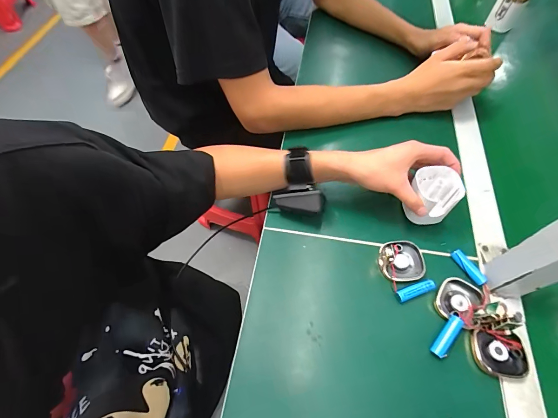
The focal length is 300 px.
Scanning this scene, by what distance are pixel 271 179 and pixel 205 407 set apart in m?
0.347

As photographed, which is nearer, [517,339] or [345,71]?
[517,339]

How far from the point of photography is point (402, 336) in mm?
362

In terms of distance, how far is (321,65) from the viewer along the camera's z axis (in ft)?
2.438

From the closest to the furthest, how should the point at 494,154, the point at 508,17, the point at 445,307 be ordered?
the point at 445,307 → the point at 508,17 → the point at 494,154

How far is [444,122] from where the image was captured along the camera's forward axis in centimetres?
55.0

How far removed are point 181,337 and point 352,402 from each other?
0.255 m

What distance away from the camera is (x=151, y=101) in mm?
704

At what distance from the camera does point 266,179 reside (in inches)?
16.42

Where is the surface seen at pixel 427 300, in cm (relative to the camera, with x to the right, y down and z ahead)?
(18.7, 11.5, 37.8)

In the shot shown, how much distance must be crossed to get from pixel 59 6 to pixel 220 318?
173.3 cm

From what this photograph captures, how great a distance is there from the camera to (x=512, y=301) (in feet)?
1.234

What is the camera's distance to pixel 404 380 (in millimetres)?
342

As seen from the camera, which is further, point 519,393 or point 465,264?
point 465,264

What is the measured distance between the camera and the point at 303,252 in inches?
16.44

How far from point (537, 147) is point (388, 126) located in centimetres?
52.9

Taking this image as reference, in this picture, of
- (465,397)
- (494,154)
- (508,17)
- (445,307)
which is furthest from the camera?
(494,154)

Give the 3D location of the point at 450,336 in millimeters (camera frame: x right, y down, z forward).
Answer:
(194, 144, 340)

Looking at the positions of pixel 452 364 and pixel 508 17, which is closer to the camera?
pixel 452 364

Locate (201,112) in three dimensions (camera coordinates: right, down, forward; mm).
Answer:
(-169, -211, 656)

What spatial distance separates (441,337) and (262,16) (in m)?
0.638

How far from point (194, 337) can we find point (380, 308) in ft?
0.923

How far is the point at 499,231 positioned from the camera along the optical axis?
16.98 inches
